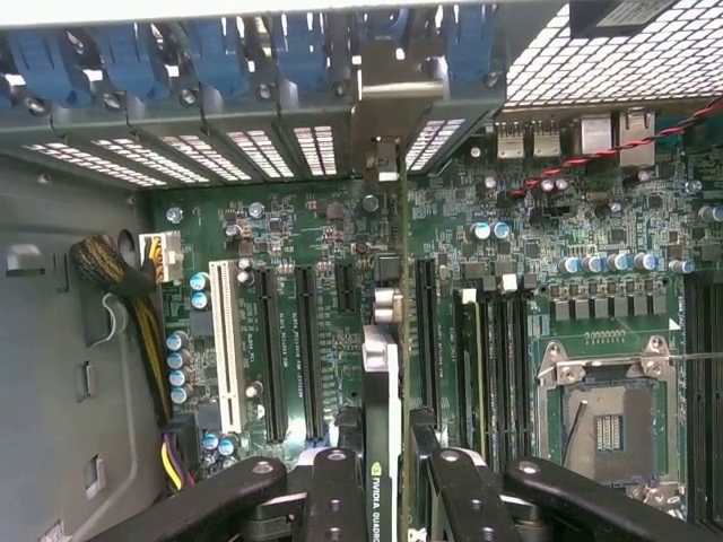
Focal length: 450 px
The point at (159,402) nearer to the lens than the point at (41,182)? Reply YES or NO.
NO
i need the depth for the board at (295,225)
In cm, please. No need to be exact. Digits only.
23
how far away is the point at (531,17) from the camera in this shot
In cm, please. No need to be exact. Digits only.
12
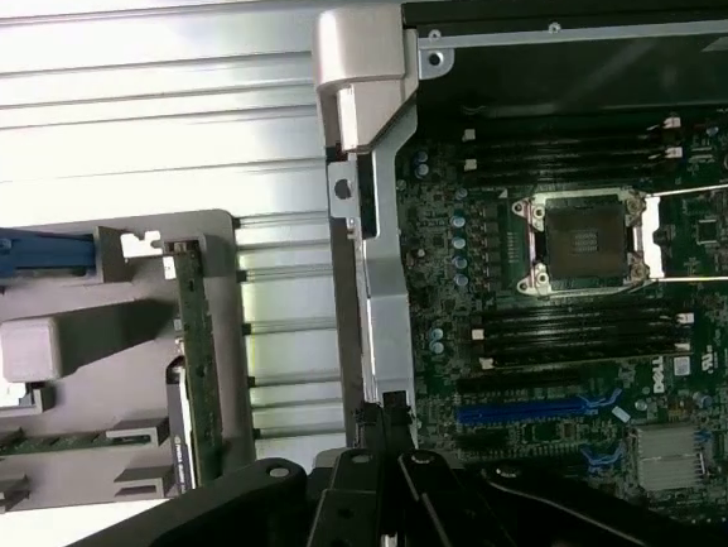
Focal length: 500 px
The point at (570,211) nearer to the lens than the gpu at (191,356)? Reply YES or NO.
NO
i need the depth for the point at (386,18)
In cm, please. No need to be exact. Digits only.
20
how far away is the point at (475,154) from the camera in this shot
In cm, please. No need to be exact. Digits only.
34
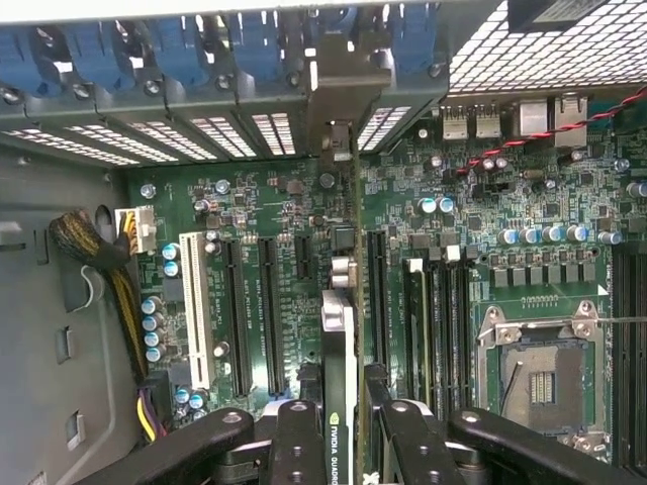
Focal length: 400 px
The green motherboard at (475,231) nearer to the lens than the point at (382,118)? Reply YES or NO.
NO
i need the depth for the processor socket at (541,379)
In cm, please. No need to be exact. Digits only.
23
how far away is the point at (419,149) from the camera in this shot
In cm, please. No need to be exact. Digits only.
22
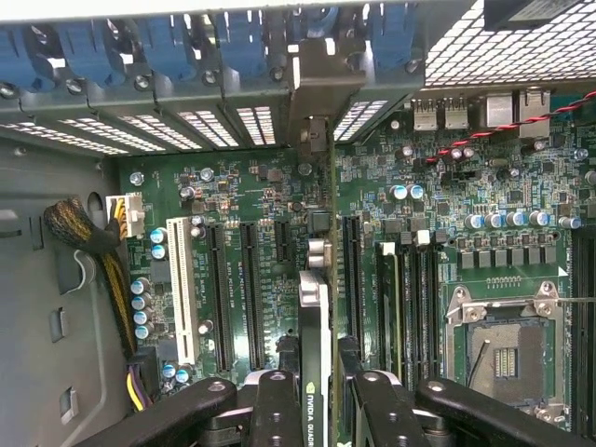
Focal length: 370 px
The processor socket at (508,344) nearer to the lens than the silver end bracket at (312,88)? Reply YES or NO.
NO
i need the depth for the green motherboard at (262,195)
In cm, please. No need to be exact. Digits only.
22
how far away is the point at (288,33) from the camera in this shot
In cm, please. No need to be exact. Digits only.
11
